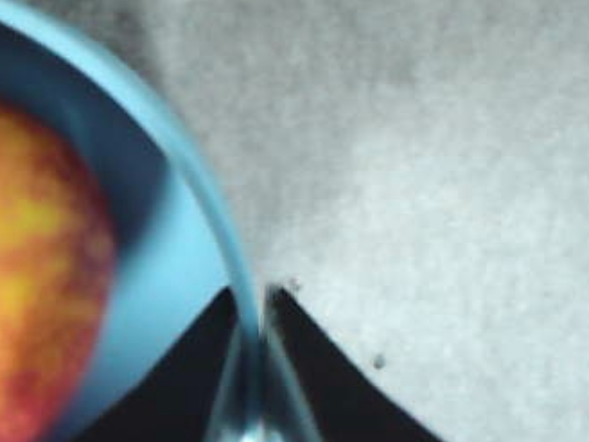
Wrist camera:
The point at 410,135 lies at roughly 16.4cm from the camera.
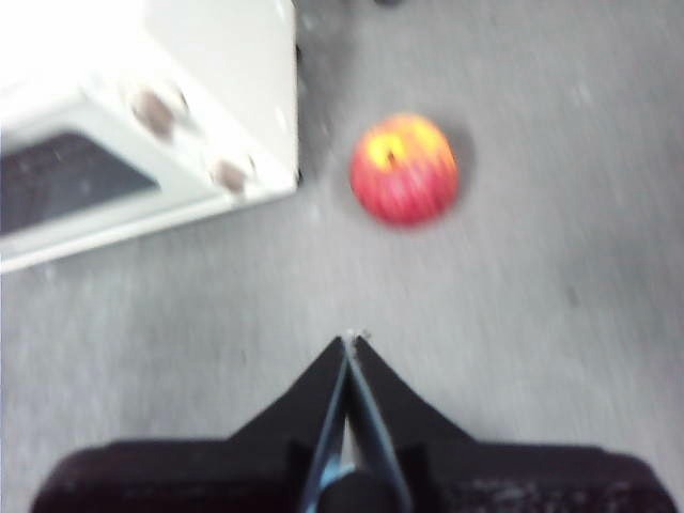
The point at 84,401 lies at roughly 43.5cm from the camera.
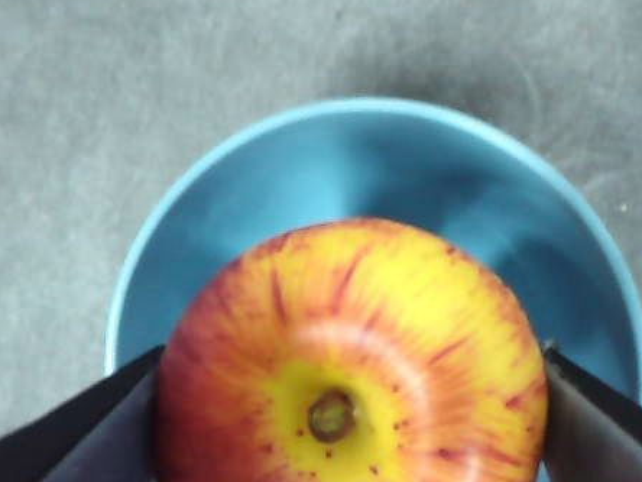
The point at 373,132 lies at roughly 16.2cm from the camera.
